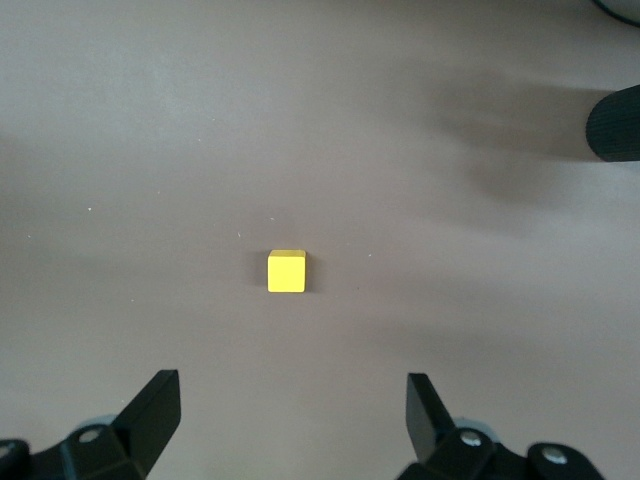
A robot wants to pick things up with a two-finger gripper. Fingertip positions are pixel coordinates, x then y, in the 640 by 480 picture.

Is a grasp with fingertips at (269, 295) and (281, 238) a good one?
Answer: Yes

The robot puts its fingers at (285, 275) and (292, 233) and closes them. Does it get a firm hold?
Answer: No

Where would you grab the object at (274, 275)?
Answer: [[264, 267], [312, 268]]

